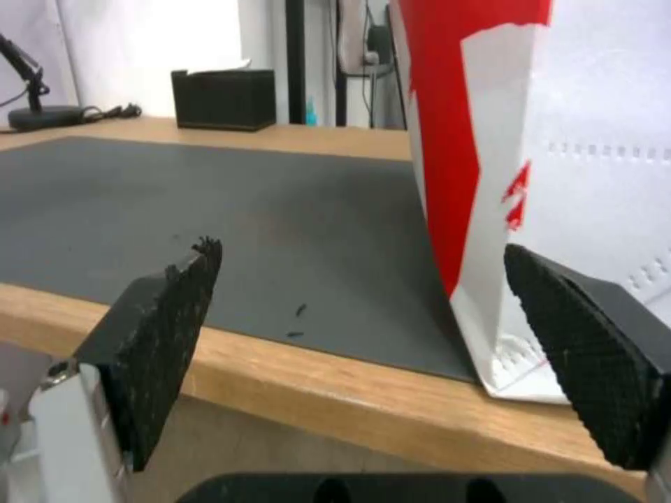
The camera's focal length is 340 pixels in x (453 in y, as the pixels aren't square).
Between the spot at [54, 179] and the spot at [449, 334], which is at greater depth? The spot at [54, 179]
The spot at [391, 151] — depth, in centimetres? 60.9 cm
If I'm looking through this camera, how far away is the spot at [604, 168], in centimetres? 16.2 cm
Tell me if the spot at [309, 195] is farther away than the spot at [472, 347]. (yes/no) Yes
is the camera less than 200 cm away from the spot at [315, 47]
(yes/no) Yes
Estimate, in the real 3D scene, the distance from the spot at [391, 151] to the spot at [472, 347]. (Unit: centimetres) 43.7 cm
